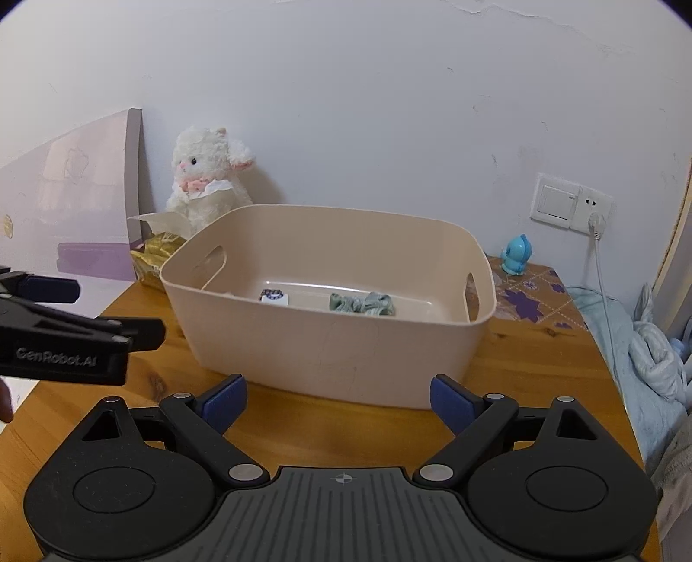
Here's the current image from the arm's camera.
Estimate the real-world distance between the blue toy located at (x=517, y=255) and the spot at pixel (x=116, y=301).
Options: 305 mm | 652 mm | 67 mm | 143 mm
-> 652 mm
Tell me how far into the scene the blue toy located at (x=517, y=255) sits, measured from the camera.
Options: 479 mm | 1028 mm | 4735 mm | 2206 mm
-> 479 mm
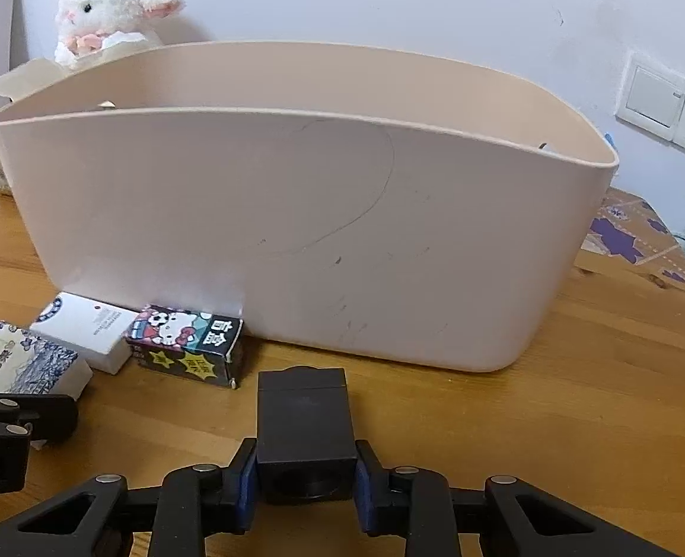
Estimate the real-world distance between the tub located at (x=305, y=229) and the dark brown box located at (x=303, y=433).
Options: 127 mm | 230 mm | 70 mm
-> 70 mm
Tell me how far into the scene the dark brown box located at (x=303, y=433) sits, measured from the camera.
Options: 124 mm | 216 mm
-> 124 mm
